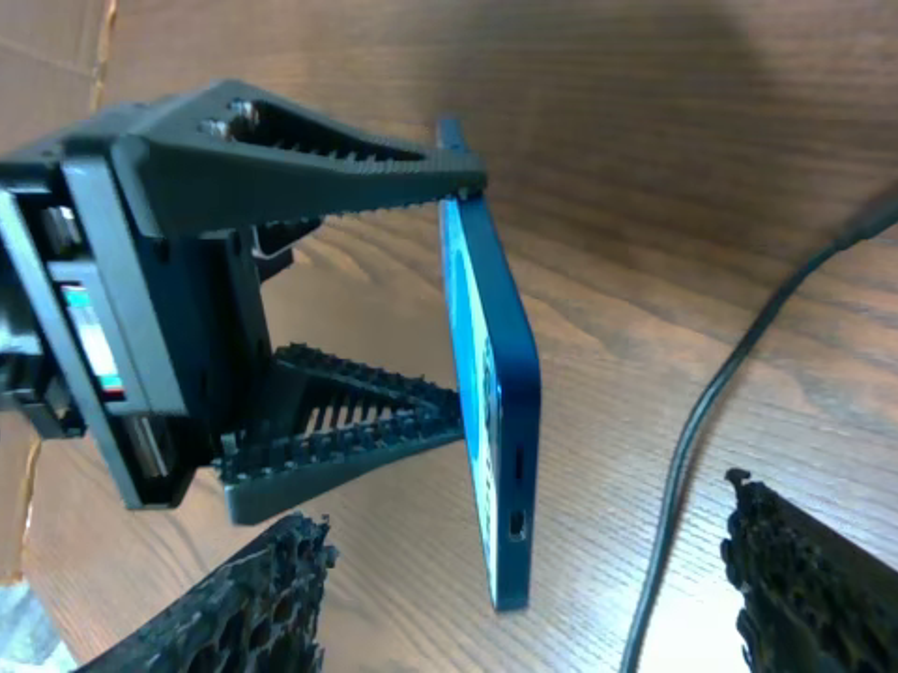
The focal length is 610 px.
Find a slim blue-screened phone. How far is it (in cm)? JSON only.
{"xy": [494, 346], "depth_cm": 9.8}
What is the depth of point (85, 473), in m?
0.611
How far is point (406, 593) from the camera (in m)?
0.323
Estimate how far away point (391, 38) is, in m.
0.364
